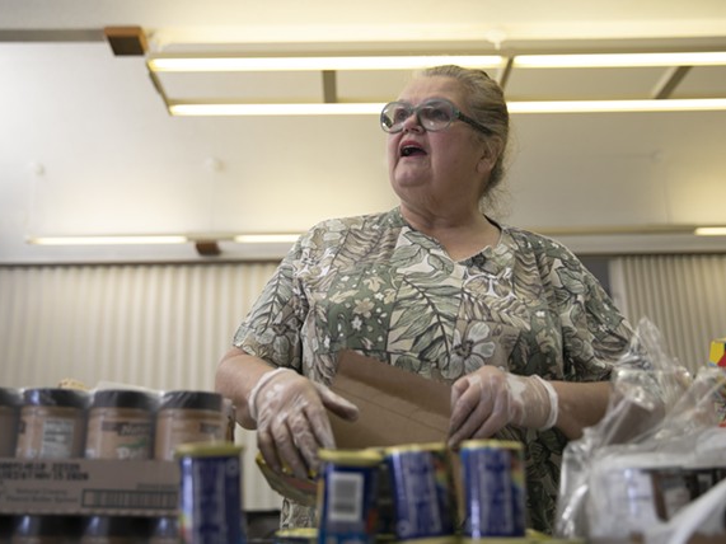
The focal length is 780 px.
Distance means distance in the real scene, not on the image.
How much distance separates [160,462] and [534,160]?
688cm

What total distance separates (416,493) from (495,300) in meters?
0.80

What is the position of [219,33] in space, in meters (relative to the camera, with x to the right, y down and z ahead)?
(-0.73, -1.22, 3.96)

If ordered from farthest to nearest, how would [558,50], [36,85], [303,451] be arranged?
[36,85], [558,50], [303,451]

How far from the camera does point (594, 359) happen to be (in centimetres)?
168

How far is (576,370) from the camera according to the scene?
1.71m

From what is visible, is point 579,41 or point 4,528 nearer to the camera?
point 4,528

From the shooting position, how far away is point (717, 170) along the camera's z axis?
7.54 m

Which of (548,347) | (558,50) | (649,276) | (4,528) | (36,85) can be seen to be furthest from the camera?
(649,276)

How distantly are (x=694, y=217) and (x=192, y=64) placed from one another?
5.92 metres

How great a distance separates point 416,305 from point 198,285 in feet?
22.8

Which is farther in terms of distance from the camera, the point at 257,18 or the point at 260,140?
the point at 260,140

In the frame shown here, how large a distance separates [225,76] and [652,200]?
14.2 ft

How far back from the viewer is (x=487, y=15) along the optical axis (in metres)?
4.19

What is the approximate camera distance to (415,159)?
1.82 metres

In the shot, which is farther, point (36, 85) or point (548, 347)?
point (36, 85)

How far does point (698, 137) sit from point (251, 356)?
6656 mm

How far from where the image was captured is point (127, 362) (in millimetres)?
8158

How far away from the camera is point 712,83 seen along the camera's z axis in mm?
6299

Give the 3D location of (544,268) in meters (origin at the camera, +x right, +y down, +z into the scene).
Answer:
(0.42, -0.01, 1.81)

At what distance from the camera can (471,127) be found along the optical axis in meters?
1.88

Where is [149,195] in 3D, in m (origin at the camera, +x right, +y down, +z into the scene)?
(-2.12, -0.76, 7.69)

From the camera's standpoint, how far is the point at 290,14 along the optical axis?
165 inches
